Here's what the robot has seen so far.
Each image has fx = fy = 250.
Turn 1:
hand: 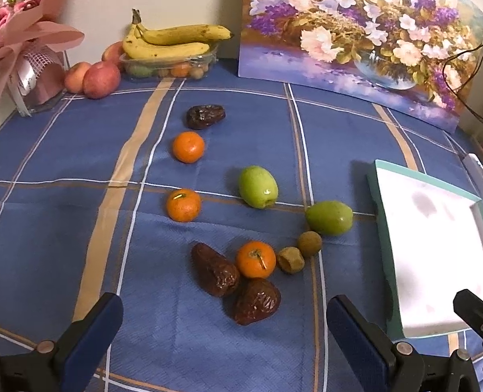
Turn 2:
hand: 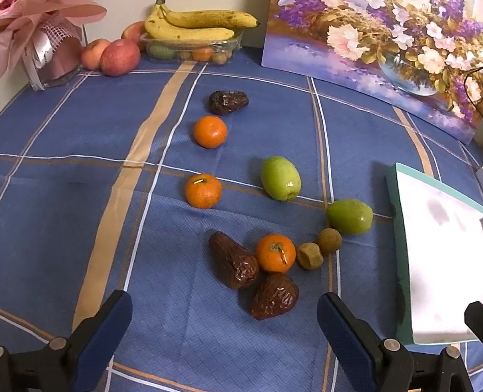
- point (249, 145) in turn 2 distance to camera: 296 mm
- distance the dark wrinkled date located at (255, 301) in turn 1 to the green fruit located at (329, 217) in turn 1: 113 mm
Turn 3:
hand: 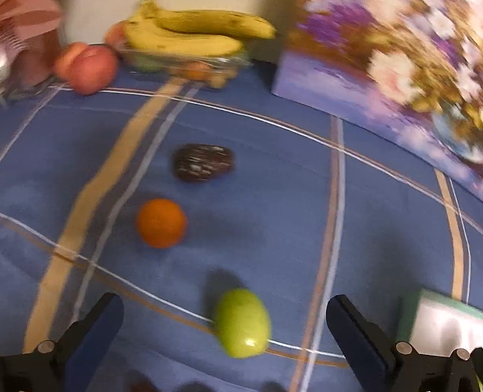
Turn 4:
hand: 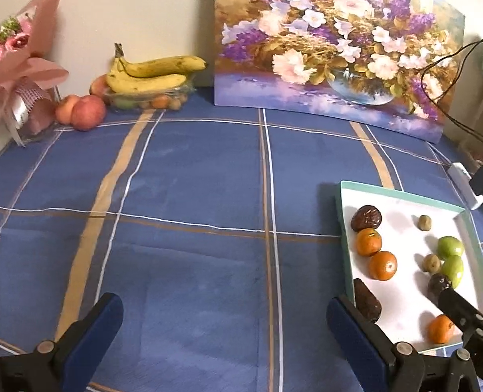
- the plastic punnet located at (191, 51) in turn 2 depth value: 393 mm
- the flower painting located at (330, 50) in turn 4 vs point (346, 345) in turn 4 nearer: point (346, 345) in turn 4
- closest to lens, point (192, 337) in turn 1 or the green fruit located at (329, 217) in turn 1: point (192, 337) in turn 1
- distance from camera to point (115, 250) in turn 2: 204 mm
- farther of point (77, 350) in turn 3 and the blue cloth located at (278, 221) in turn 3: the blue cloth located at (278, 221) in turn 3
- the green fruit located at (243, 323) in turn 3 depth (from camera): 142 mm
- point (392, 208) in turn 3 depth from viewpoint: 247 mm
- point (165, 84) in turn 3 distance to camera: 305 mm
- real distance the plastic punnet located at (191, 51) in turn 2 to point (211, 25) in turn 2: 65 mm
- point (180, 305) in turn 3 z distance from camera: 169 mm
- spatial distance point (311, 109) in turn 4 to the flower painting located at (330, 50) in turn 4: 134 mm
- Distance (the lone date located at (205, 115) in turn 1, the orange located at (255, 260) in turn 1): 210 mm
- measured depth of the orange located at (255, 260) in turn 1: 204 mm
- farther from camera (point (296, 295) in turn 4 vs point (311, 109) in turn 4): point (311, 109) in turn 4
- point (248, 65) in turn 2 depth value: 417 mm
